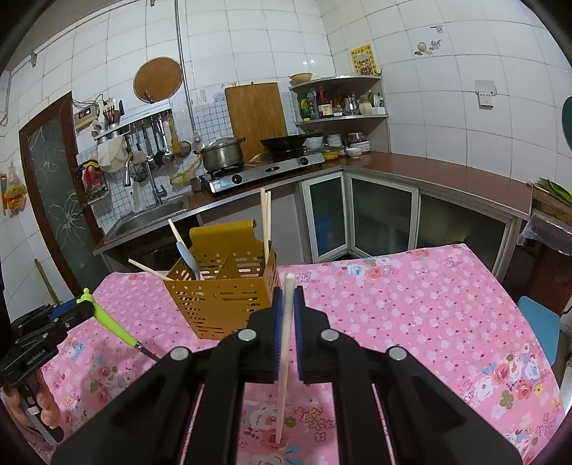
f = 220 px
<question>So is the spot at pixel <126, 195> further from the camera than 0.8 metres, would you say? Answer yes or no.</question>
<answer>Yes.</answer>
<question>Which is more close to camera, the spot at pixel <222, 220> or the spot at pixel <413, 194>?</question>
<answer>spot at pixel <413, 194></answer>
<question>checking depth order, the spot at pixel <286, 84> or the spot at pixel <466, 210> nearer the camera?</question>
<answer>spot at pixel <466, 210></answer>
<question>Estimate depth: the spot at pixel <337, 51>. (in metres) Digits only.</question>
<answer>1.47</answer>
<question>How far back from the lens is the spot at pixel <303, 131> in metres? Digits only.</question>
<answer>1.71</answer>
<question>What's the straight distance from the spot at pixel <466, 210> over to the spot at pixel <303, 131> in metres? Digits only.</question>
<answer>1.41</answer>
